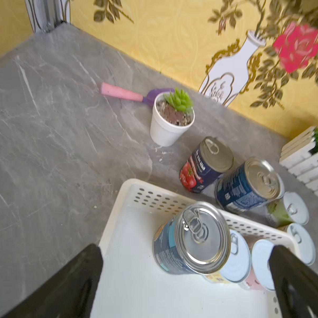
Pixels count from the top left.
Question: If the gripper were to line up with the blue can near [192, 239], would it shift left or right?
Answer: Right.

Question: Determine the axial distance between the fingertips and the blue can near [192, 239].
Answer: 9.9 cm.

